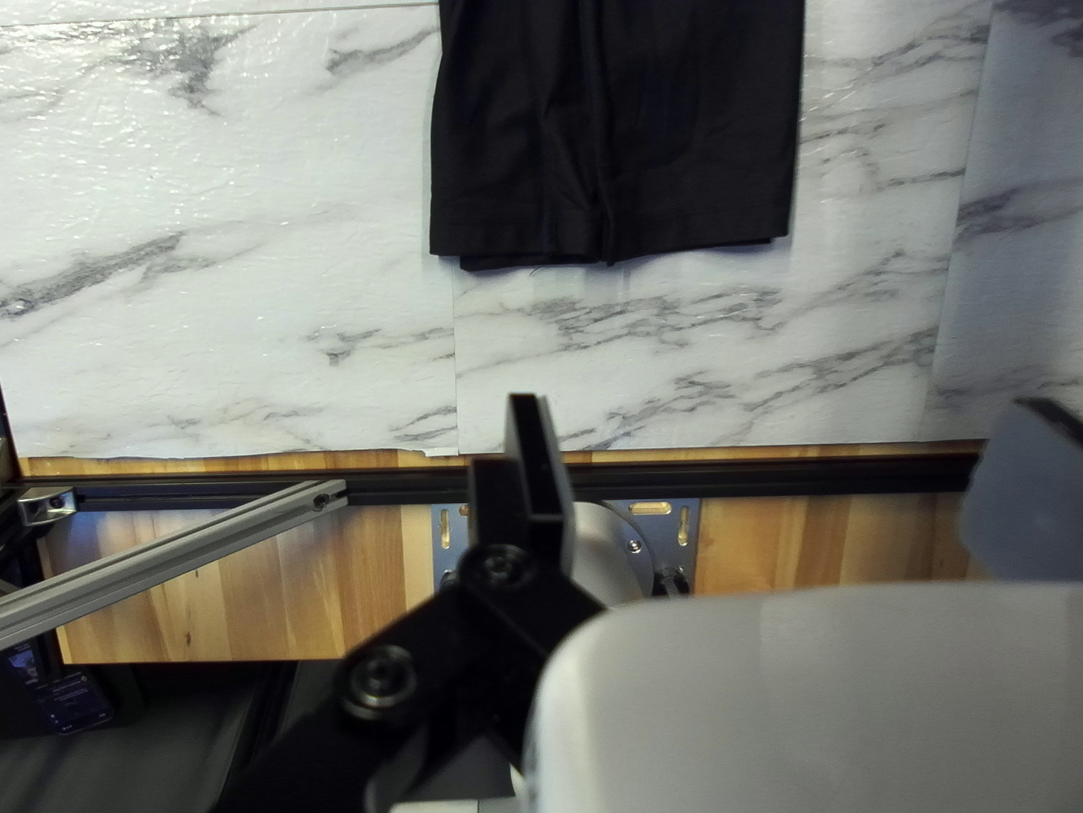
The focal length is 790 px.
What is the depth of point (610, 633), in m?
0.08
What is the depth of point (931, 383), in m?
0.51
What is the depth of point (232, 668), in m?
1.07
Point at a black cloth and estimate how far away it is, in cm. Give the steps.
Pixel: (612, 139)
Opposite edges: (432, 135), (796, 135)
Size in the image = 796 − 432 = 364 px
Physical size ≈ 21.0 cm
Depth = focal length × physical size ÷ size in the image = 790 × 21.0 ÷ 364 = 45.6 cm
